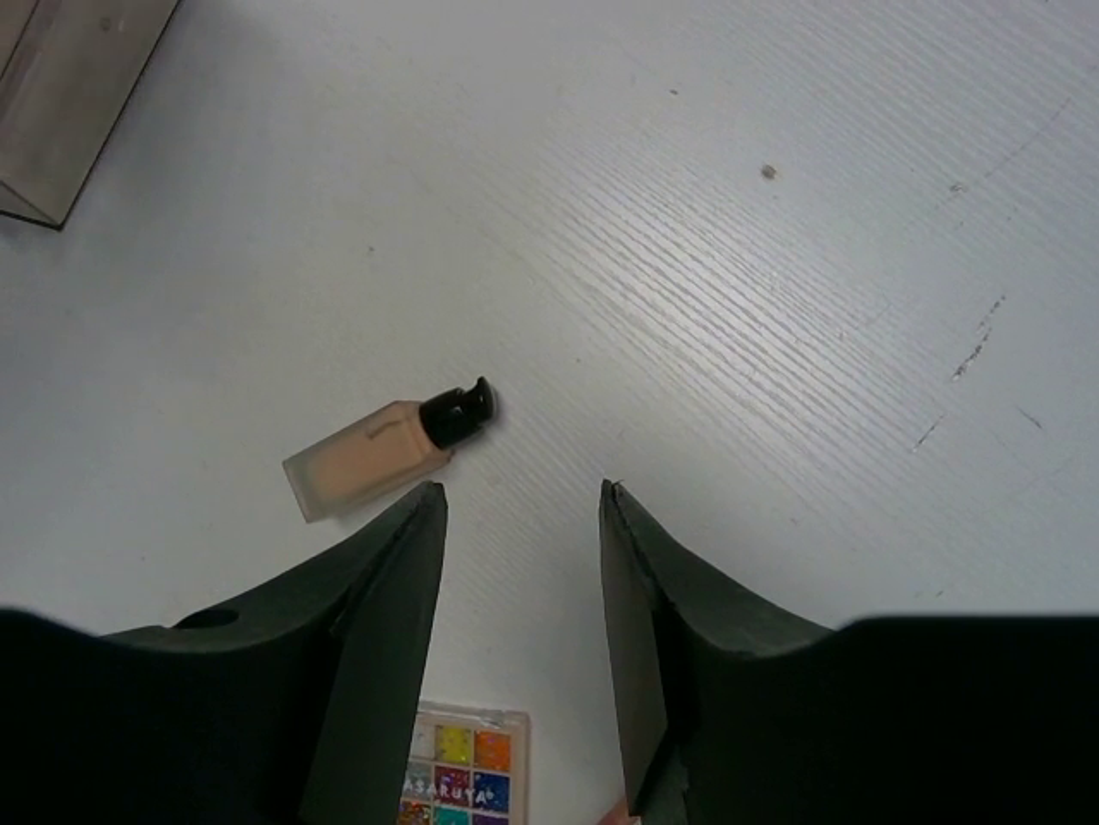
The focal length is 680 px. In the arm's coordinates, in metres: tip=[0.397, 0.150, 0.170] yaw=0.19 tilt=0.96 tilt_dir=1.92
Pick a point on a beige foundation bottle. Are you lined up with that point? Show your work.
Beige foundation bottle: at (406, 439)
Where the gripper would land if lowered vertically: (615, 477)
Error right in the picture ≈ -0.088 m
Error up in the picture ≈ 0.016 m
Picture right, in the arm's axes = (cos(yaw), sin(yaw)) = (cos(0.19), sin(0.19)) = (0.982, 0.189)
Picture up, in the arm's axes = (-sin(yaw), cos(yaw)) = (-0.189, 0.982)
Move = error right × picture right + error up × picture up = -0.088 × (0.982, 0.189) + 0.016 × (-0.189, 0.982) = (-0.089, -0.001) m
Target = tip + move = (0.397, 0.150) + (-0.089, -0.001) = (0.308, 0.149) m
Distance to move = √((-0.089)² + (-0.001)²) = 0.089 m
Lined up (within 0.02 m)? 0.089 ≥ 0.02, so no
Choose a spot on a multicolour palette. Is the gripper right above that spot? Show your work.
Multicolour palette: at (467, 757)
Where the gripper would land if lowered vertically: (615, 477)
Error right in the picture ≈ -0.069 m
Error up in the picture ≈ -0.130 m
Picture right, in the arm's axes = (cos(yaw), sin(yaw)) = (cos(0.19), sin(0.19)) = (0.982, 0.189)
Picture up, in the arm's axes = (-sin(yaw), cos(yaw)) = (-0.189, 0.982)
Move = error right × picture right + error up × picture up = -0.069 × (0.982, 0.189) + (-0.130) × (-0.189, 0.982) = (-0.043, -0.141) m
Target = tip + move = (0.397, 0.150) + (-0.043, -0.141) = (0.354, 0.009) m
Distance to move = √((-0.043)² + (-0.141)²) = 0.147 m
Lined up (within 0.02 m)? 0.147 ≥ 0.02, so no
